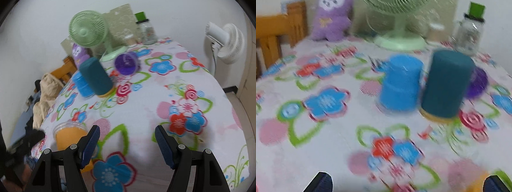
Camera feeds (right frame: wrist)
Operator: please estimate depth for the purple plush near 333,12
Robot: I'd say 48.1cm.
Operator: Is the blue cup near 401,85 more than 9.5cm wide, edge to edge?
Robot: Nope.
Operator: distance camera the green lid near 476,10
Robot: Close to 47.3cm.
Operator: Tell me the distance from the viewpoint to the dark teal cup near 446,89.
Robot: Roughly 25.5cm.
Operator: What's the biggest dimension of the blue cup near 401,85?
Robot: 9.4cm, roughly.
